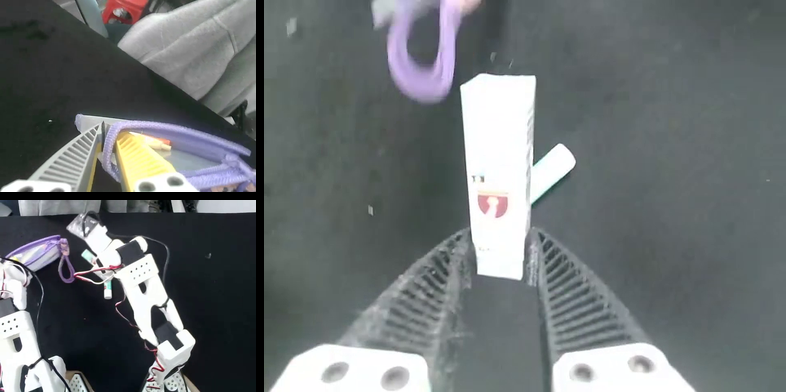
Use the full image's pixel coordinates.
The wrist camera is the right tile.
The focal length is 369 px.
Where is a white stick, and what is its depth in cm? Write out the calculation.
Position in the image: (550, 170)
Opposite edges: (537, 162), (556, 183)
Apparent span = √((556 - 537)² + (183 - 162)²) = 28 px
Actual span ≈ 2.2 cm
Distance = focal length · actual span / apparent span = 369 · 2.2 / 28 = 29.0 cm
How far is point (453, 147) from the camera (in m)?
0.281
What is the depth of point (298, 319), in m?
0.267
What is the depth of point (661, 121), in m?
0.301
